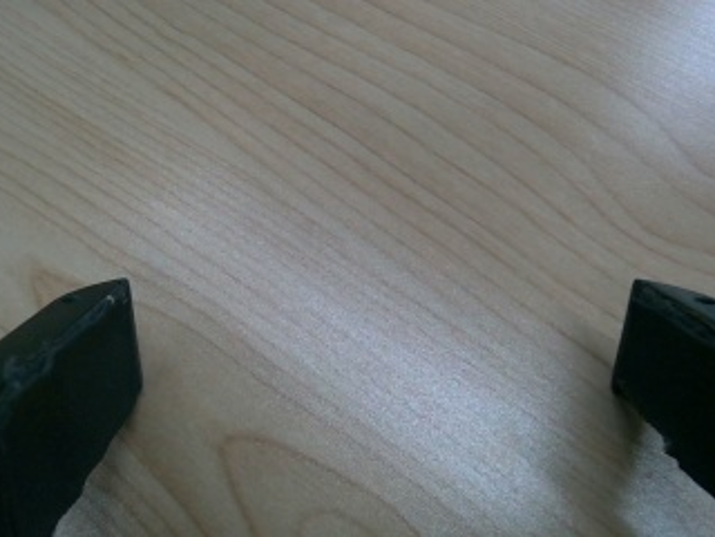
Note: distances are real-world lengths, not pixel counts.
The spot at pixel (626, 274) and the spot at pixel (472, 146) are 1.8 inches apart.
Taking depth into account, the spot at pixel (267, 222) and the spot at pixel (472, 309) are 2.0 inches apart.
Relative to the camera, the spot at pixel (472, 309) sits at a depth of 4.2 inches.
